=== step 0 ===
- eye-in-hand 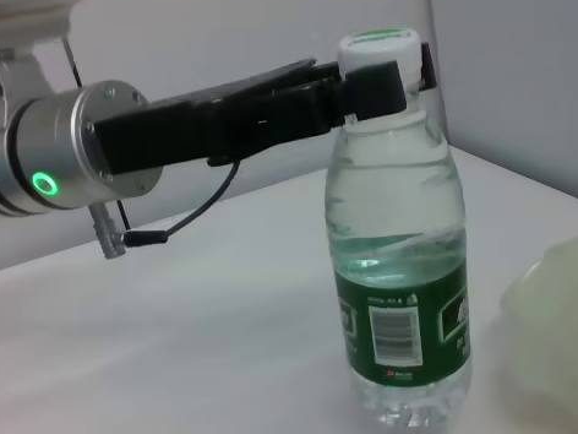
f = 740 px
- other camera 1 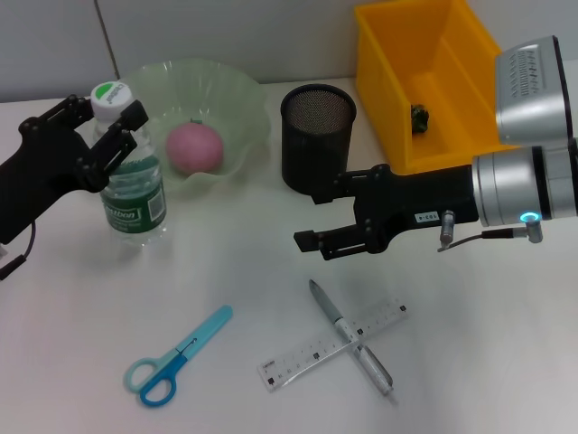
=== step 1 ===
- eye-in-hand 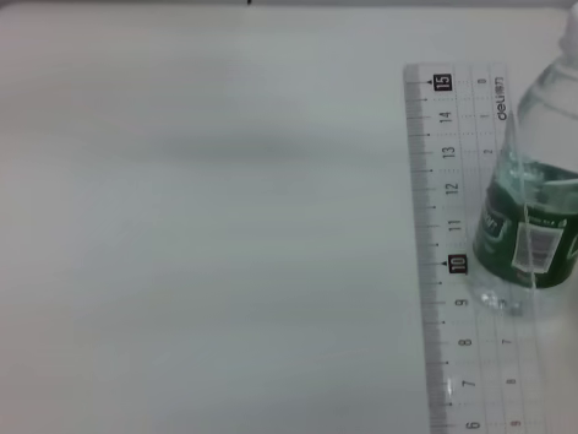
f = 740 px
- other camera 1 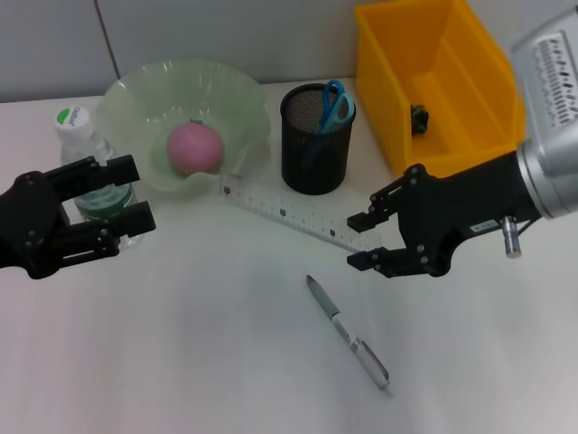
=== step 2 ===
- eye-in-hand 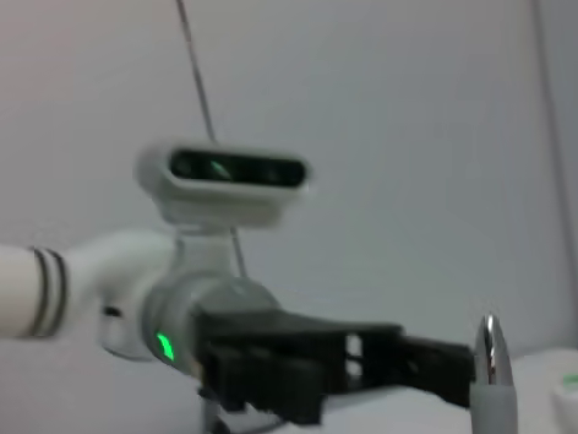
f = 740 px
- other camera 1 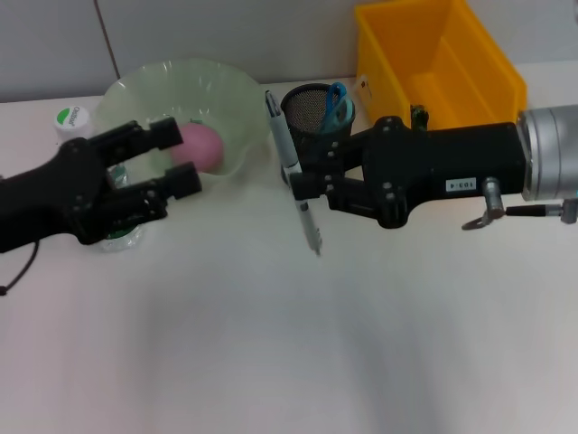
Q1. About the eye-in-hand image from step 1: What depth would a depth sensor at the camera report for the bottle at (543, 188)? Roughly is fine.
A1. The picture puts the bottle at (543, 188) at a depth of 382 millimetres.

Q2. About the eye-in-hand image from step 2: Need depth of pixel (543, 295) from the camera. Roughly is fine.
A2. In camera coordinates, pixel (543, 295) has a depth of 873 millimetres.

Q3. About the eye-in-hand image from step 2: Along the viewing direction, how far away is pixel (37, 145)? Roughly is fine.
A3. Pixel (37, 145) has a depth from the camera of 734 millimetres.

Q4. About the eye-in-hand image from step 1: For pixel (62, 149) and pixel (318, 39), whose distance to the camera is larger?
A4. Checking pixel (62, 149) against pixel (318, 39), the farther from the camera turns out to be pixel (318, 39).

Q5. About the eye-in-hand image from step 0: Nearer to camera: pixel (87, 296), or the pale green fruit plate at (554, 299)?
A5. From the camera's viewpoint, the closer of pixel (87, 296) and the pale green fruit plate at (554, 299) is the pale green fruit plate at (554, 299).

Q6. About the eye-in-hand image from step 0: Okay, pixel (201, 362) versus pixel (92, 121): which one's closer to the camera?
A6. Between pixel (201, 362) and pixel (92, 121), the one that comes first in depth is pixel (92, 121).

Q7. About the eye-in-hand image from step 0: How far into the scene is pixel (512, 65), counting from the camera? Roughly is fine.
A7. Judging by eye, pixel (512, 65) is 703 millimetres from the camera.

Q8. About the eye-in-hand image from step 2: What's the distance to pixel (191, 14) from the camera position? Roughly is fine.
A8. The range from the camera to pixel (191, 14) is 760 millimetres.

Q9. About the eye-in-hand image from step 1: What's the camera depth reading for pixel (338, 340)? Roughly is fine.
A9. The scene depth at pixel (338, 340) is 415 millimetres.

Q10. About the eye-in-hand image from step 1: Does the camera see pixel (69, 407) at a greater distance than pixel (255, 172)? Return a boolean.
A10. false

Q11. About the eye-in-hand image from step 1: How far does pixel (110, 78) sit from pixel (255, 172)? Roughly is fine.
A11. A string stretched from pixel (255, 172) to pixel (110, 78) would measure 175 millimetres.

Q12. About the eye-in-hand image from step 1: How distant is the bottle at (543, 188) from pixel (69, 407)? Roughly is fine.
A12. As the crow flies, pixel (69, 407) to the bottle at (543, 188) is 263 millimetres.

